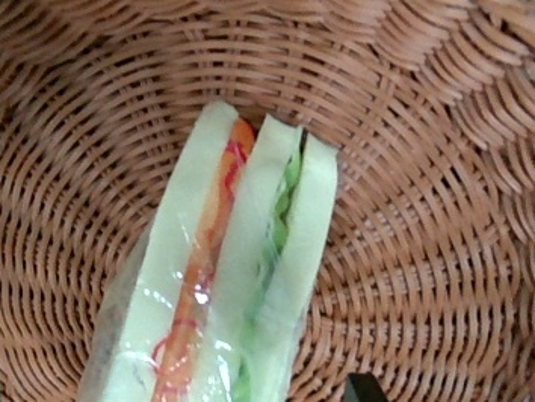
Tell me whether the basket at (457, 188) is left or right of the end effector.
right
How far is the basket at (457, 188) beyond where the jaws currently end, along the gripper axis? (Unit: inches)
2.0
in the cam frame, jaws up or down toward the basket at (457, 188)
up
